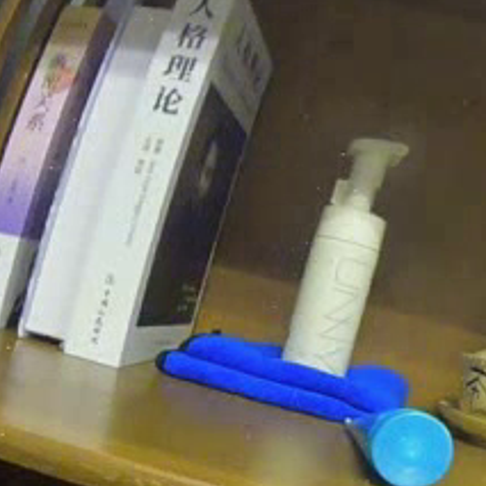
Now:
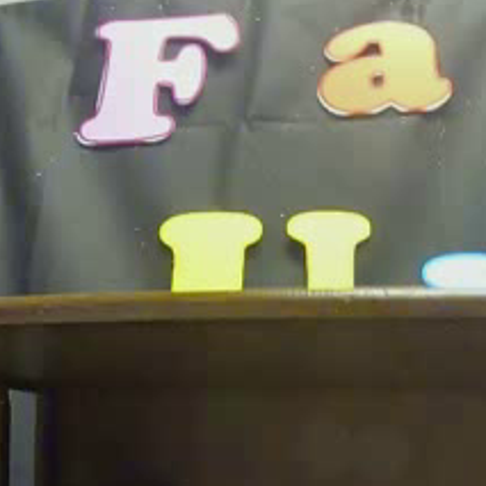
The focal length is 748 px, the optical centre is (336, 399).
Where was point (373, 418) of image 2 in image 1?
out of view
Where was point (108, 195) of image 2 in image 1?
out of view
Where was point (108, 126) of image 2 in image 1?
out of view
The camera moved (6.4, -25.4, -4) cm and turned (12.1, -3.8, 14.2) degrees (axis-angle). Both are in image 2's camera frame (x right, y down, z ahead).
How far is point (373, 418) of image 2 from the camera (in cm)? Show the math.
In image 1: out of view, so can't triangulate
Estimated depth ≈ 63.2 cm
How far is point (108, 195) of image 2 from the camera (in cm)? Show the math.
In image 1: out of view, so can't triangulate
Estimated depth ≈ 118.5 cm
